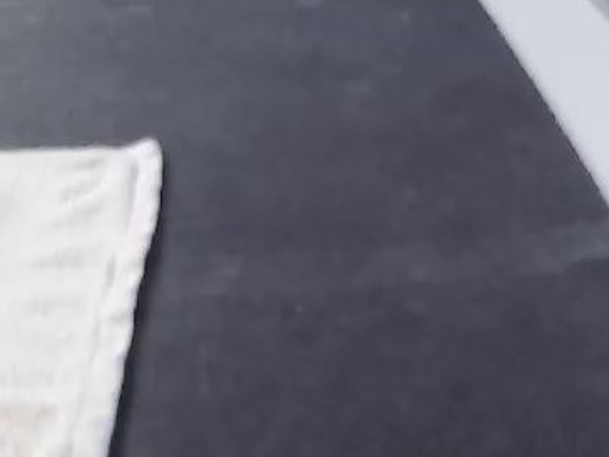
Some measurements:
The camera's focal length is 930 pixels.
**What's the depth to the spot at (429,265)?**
~0.46 m

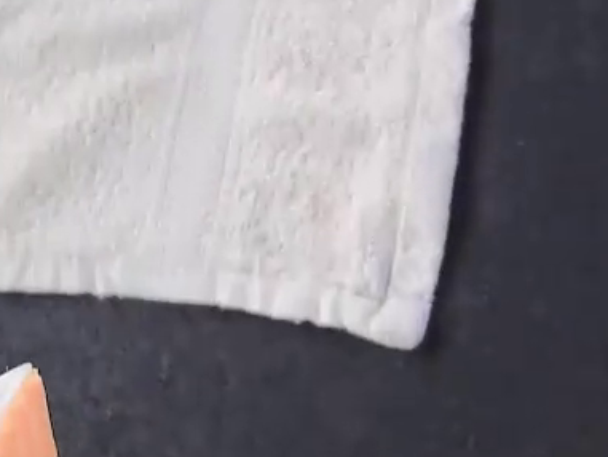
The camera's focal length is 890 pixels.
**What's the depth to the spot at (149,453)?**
~0.24 m

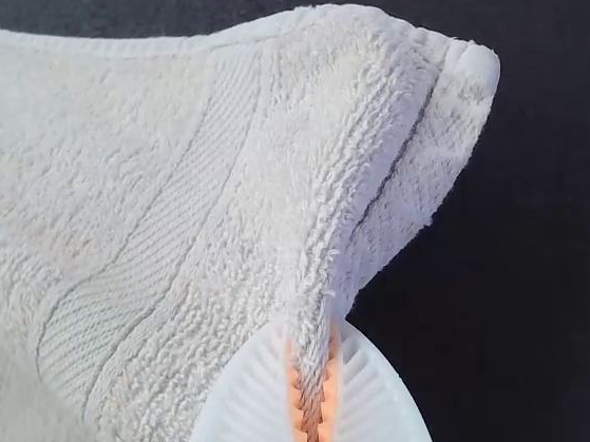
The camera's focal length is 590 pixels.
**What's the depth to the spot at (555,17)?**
~0.17 m

